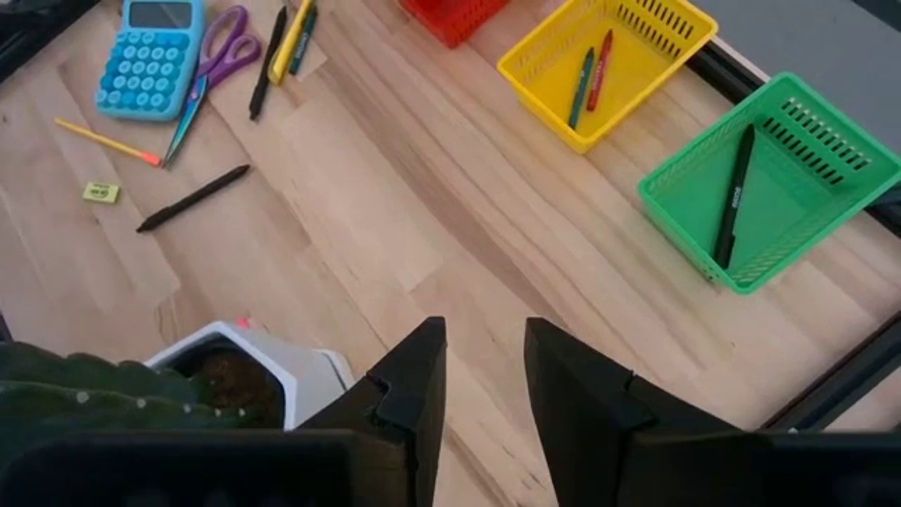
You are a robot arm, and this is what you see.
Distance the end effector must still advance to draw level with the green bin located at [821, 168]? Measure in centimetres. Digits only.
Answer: 28.3
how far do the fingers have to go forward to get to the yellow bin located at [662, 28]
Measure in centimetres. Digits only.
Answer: 36.7
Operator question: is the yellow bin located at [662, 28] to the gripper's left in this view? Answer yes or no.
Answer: no
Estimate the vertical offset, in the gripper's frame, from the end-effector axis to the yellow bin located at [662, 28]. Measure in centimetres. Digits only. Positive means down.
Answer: -10.5
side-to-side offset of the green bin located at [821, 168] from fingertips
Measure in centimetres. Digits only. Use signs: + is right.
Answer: 30.0
